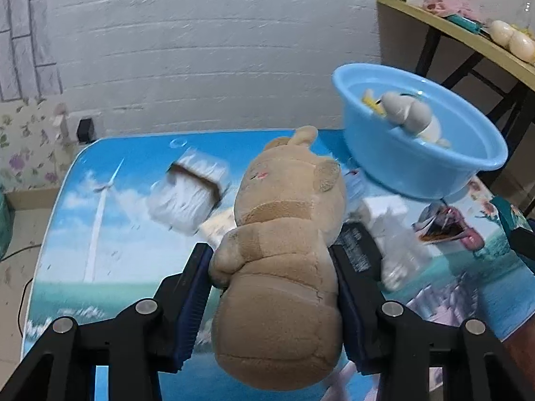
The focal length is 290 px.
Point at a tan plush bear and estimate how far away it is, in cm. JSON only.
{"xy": [280, 276], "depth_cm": 8.8}
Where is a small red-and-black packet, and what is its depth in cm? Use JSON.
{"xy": [447, 228], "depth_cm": 26.6}
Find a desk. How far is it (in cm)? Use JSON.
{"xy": [84, 238], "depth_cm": 23.1}
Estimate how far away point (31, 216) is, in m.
0.819
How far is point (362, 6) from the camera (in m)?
0.710
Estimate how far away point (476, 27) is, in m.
0.523
